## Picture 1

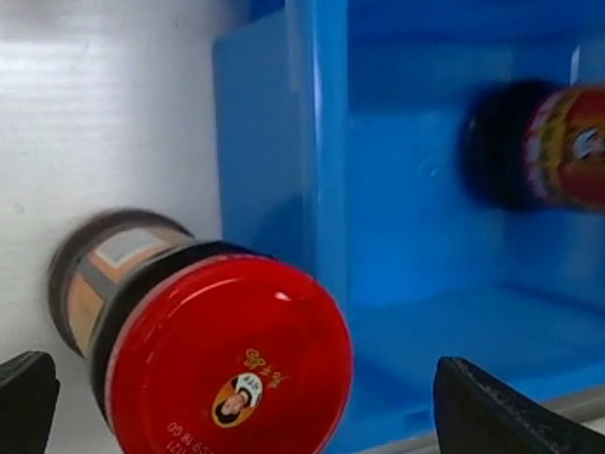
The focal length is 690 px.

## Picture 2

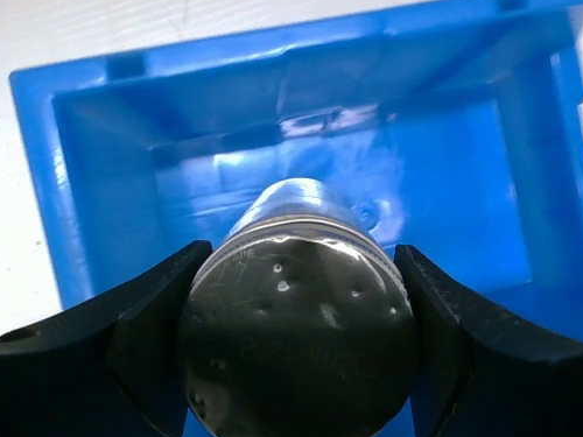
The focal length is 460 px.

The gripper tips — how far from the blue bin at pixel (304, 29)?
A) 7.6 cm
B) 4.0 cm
A)
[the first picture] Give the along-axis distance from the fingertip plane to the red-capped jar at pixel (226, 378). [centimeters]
0.9 cm
